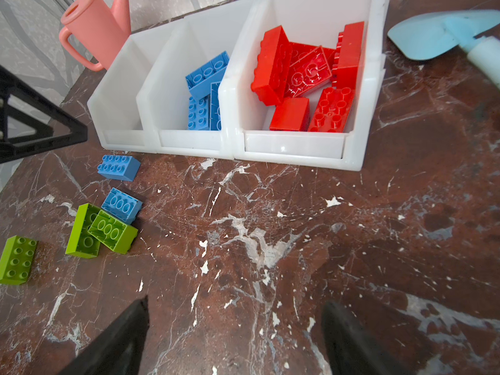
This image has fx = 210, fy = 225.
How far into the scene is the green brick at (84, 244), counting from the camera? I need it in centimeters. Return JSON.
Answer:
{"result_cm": 27.9}
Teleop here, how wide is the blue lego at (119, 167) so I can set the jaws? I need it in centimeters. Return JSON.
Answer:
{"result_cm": 3.6}
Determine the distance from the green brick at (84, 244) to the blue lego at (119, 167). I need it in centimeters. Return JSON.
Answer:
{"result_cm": 11.0}
